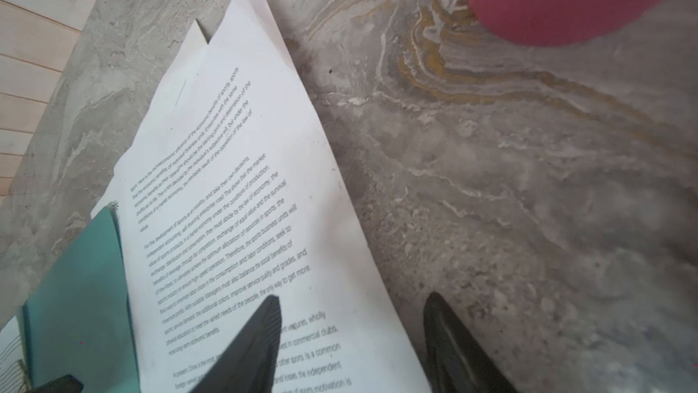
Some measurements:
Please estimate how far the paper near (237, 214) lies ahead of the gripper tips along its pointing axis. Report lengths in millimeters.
approximately 60 mm
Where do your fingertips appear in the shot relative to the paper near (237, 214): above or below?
below
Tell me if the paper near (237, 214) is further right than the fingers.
no
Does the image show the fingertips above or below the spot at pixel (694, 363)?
above
